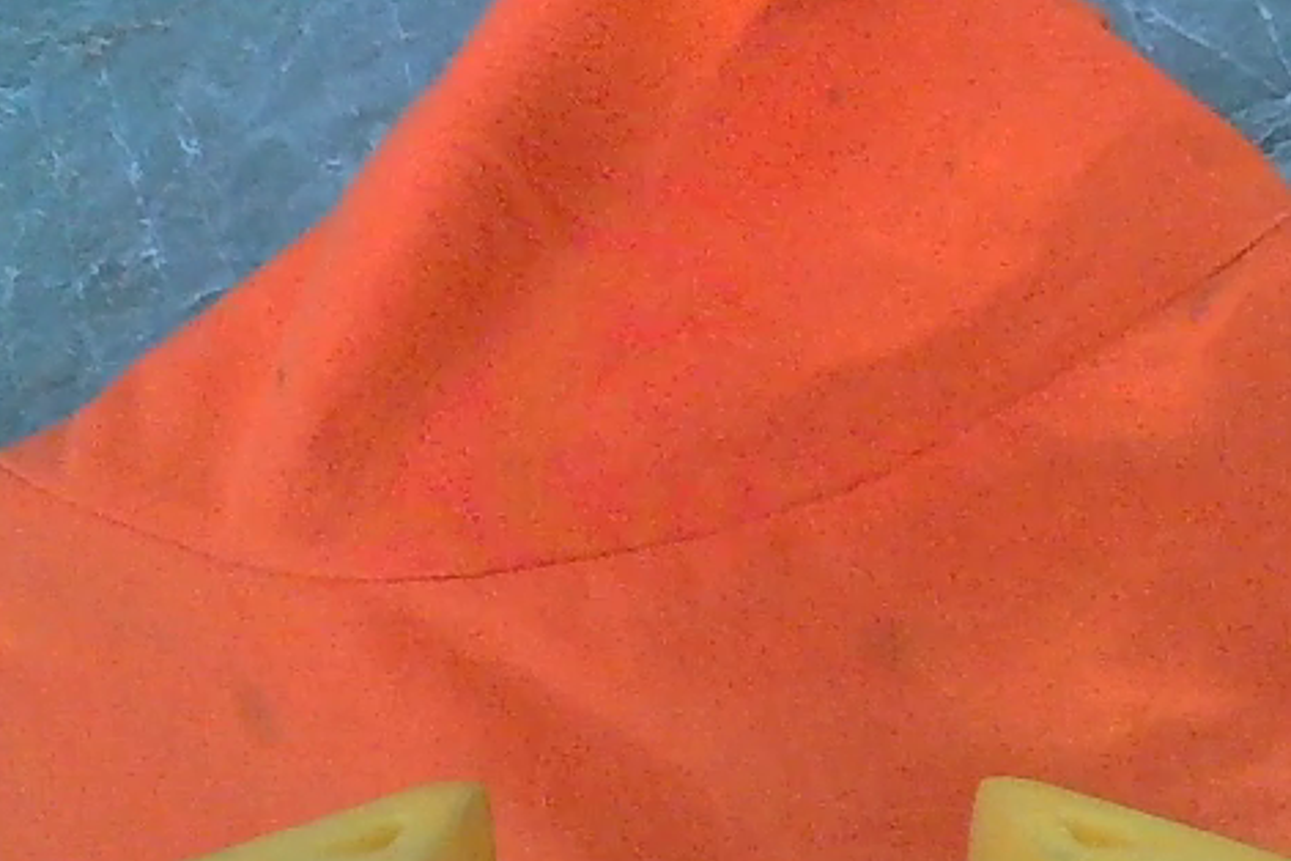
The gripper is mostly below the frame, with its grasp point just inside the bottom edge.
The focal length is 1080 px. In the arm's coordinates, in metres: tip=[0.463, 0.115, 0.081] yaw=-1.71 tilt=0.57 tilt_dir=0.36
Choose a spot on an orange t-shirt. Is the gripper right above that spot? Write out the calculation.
Orange t-shirt: at (744, 407)
Spot straight below the gripper: (852, 694)
Offset right in the picture ~ -0.016 m
Offset up in the picture ~ 0.040 m
Picture right, in the arm's axes = (cos(yaw), sin(yaw)) = (cos(-1.71), sin(-1.71)) = (-0.139, -0.990)
Picture up, in the arm's axes = (-sin(yaw), cos(yaw)) = (0.990, -0.139)
Move = offset right * picture right + offset up * picture up = -0.016 * (-0.139, -0.990) + 0.040 * (0.990, -0.139) = (0.042, 0.010) m
New position = tip + move = (0.463, 0.115) + (0.042, 0.010) = (0.505, 0.125) m
Distance to move = sqrt(0.042**2 + 0.010**2) = 0.043 m
Lined up (within 0.02 m)? 0.043 >= 0.02, so no
